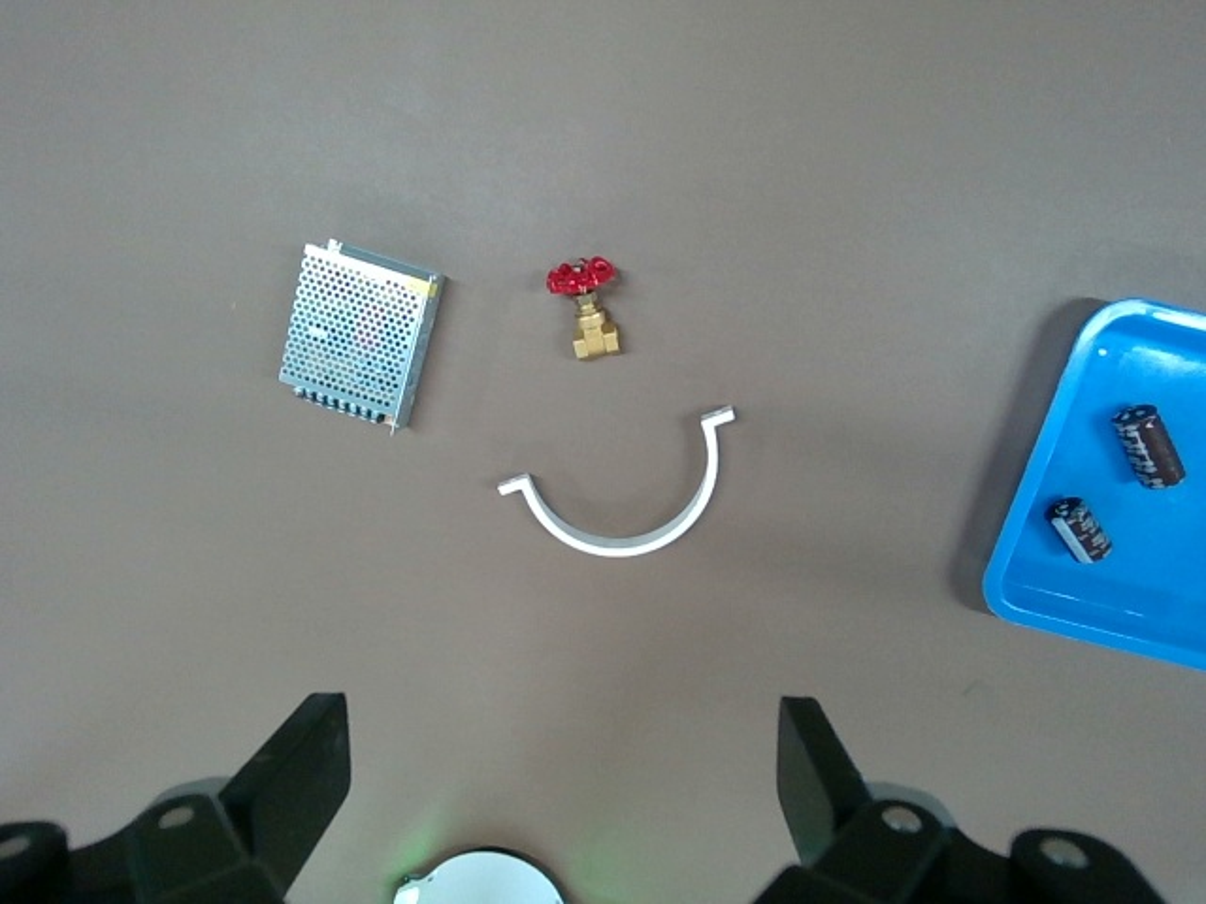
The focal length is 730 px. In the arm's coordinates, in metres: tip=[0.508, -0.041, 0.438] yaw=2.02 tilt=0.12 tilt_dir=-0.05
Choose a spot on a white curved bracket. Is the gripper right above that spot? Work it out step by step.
White curved bracket: pixel (613, 547)
Spot straight below the gripper: (626, 432)
Gap right in the image ≈ -0.012 m
Gap up in the image ≈ -0.093 m
Image right, in the arm's axes = (cos(yaw), sin(yaw)) = (cos(2.02), sin(2.02)) = (-0.434, 0.901)
Image up, in the arm's axes = (-sin(yaw), cos(yaw)) = (-0.901, -0.434)
Move = gap right × image right + gap up × image up = -0.012 × (-0.434, 0.901) + (-0.093) × (-0.901, -0.434) = (0.089, 0.030) m
Target = tip + move = (0.508, -0.041) + (0.089, 0.030) = (0.597, -0.011) m
Distance to move = √(0.089² + 0.030²) = 0.094 m
Lined up (within 0.02 m)? 0.094 ≥ 0.02, so no
